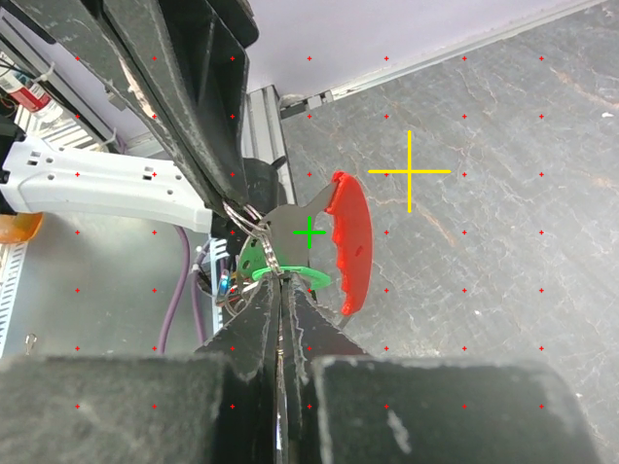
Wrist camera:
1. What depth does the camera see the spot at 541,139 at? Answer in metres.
Around 0.511 metres.
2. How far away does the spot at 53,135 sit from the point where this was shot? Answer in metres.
Around 0.804 metres.
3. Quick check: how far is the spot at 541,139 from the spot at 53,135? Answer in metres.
Around 0.839 metres.
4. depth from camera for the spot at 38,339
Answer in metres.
Around 0.571 metres.
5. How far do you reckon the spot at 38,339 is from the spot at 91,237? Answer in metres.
Around 0.164 metres.
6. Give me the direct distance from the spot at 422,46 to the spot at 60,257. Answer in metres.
Around 0.660 metres.
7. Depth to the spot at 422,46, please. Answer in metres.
Around 0.673 metres.
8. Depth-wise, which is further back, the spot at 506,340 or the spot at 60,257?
The spot at 60,257.
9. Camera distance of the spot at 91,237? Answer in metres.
Around 0.643 metres.
